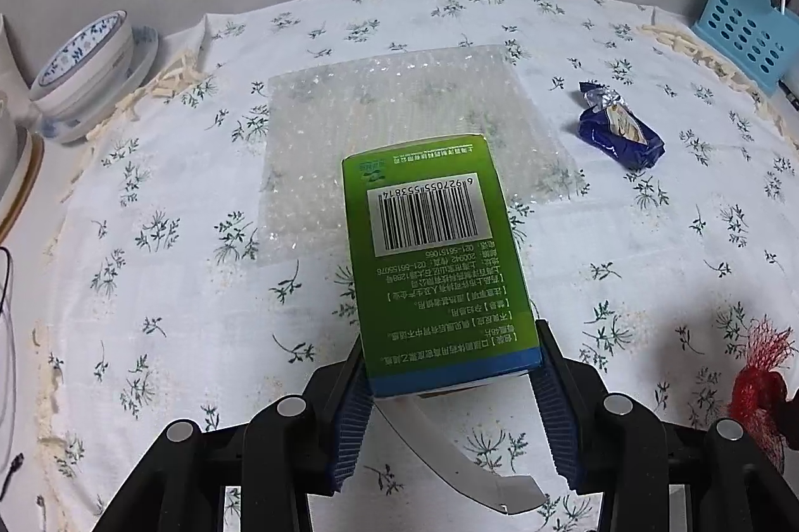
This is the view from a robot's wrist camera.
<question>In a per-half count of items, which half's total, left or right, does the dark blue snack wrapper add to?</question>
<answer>right</answer>
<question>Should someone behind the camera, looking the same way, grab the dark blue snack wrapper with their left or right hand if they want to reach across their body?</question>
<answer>left</answer>
